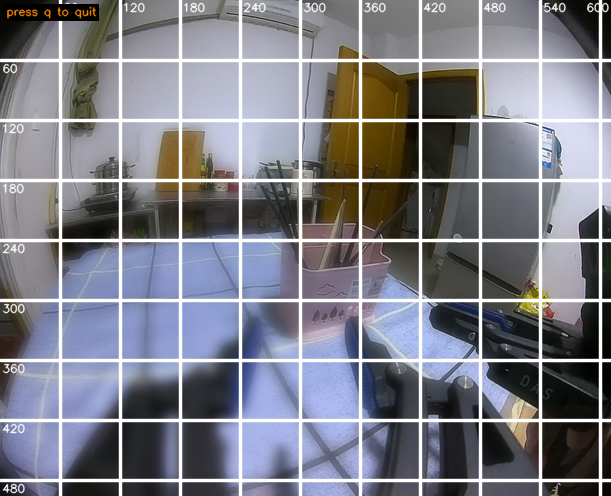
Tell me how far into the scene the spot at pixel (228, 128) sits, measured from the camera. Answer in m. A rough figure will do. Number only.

1.5

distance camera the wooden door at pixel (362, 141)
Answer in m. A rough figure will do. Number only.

1.6

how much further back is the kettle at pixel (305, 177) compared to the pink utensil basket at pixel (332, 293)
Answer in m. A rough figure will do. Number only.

1.1

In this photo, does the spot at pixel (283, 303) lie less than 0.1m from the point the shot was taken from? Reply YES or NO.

NO

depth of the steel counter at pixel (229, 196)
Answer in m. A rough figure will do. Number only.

1.3

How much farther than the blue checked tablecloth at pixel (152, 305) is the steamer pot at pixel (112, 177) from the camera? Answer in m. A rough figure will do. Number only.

0.6

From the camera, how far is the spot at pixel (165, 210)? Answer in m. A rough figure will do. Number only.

1.3

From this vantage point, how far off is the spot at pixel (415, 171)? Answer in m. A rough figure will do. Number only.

3.3

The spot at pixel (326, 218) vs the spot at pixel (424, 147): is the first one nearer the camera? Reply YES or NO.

YES

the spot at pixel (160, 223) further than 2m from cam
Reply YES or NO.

NO

